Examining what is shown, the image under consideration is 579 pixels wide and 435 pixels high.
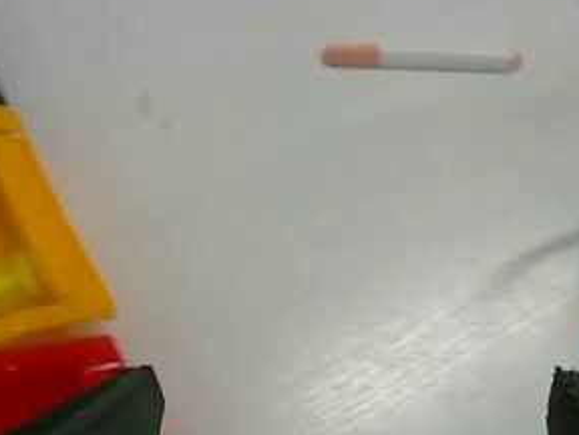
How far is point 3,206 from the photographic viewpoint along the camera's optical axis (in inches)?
16.76

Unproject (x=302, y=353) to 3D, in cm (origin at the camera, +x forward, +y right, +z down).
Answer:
(41.9, 0.7, 7.3)

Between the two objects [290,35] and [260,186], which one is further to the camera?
[290,35]

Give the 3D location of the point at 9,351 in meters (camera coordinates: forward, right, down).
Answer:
(0.335, -0.115, 0.056)

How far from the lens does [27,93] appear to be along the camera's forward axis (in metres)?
0.455

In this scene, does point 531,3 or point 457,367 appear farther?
point 531,3

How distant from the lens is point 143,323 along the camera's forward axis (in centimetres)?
41.6

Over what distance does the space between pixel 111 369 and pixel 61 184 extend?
115mm

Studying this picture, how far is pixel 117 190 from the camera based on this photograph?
0.441m

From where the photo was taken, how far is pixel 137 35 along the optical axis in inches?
18.74

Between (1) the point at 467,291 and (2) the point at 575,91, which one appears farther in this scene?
(2) the point at 575,91

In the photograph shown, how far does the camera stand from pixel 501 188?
1.534 feet

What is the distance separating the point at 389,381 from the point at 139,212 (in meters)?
0.162

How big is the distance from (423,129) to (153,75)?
0.159m

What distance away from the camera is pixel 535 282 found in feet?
1.471

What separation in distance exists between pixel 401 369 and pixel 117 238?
167mm

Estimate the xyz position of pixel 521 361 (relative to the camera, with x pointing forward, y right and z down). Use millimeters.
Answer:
(431, 131, 81)

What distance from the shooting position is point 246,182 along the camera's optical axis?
451 millimetres

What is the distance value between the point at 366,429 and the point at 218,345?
90mm

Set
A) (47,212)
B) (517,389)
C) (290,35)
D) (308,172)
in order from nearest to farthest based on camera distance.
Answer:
(47,212) → (517,389) → (308,172) → (290,35)

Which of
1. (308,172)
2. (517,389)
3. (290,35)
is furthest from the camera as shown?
(290,35)

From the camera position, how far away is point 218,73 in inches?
18.62

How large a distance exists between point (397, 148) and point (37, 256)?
21.0 centimetres
